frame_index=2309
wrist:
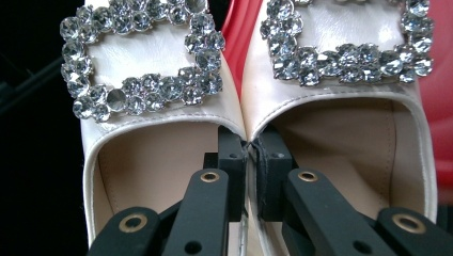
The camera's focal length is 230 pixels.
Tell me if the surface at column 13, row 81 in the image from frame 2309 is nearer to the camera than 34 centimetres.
Nope.
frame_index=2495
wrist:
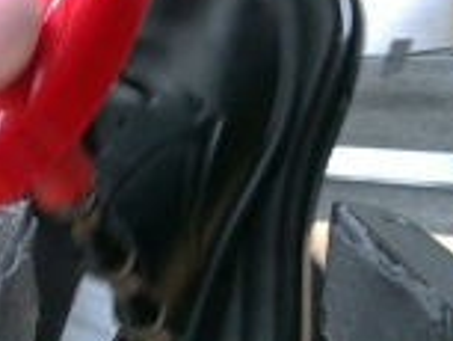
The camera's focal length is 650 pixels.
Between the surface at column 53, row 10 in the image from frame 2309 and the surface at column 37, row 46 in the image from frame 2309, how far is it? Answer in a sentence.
The real-world distance between the surface at column 37, row 46 in the image from frame 2309 and the surface at column 53, row 10 in the image from frame 2309 is approximately 14.1 centimetres.
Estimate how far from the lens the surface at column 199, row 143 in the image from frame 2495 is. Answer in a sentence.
Seen from the camera, the surface at column 199, row 143 in the image from frame 2495 lies at a depth of 27.9 centimetres.
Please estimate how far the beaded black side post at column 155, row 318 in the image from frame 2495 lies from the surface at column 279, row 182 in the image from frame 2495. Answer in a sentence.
The real-world distance between the beaded black side post at column 155, row 318 in the image from frame 2495 and the surface at column 279, row 182 in the image from frame 2495 is approximately 12.4 centimetres.
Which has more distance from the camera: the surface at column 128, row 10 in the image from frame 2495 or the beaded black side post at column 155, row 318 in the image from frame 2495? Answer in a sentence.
Ranking the beaded black side post at column 155, row 318 in the image from frame 2495 and the surface at column 128, row 10 in the image from frame 2495 by depth, the farther comes out as the beaded black side post at column 155, row 318 in the image from frame 2495.
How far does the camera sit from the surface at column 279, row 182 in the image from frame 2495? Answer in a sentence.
The surface at column 279, row 182 in the image from frame 2495 is at a depth of 30.7 centimetres.
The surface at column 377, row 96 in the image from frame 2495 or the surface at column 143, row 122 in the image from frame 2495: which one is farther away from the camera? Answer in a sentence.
Of the two, the surface at column 377, row 96 in the image from frame 2495 and the surface at column 143, row 122 in the image from frame 2495, the farther is the surface at column 377, row 96 in the image from frame 2495.
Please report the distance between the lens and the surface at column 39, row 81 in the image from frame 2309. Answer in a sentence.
Relative to the camera, the surface at column 39, row 81 in the image from frame 2309 sits at a depth of 87.5 centimetres.
